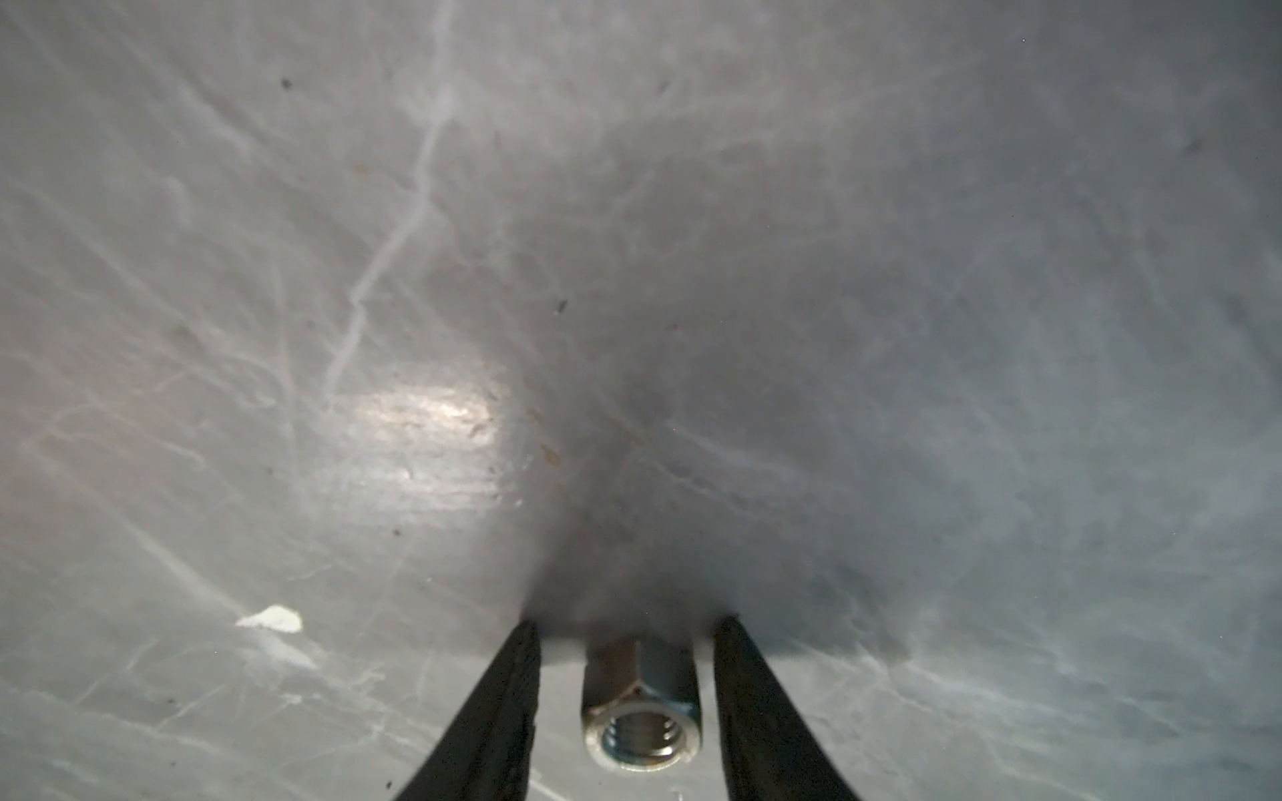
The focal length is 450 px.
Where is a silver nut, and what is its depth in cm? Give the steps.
Location: (643, 715)
Edges: (581, 706), (699, 703)
Span in pixels = √((699 − 581)² + (706 − 703)²) = 118 px
True span ≈ 2.3 cm
Distance = focal length × true span / span in pixels = 450 × 2.3 / 118 = 8.8 cm
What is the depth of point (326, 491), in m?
0.082
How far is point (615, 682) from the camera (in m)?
0.089
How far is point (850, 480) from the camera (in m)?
0.081
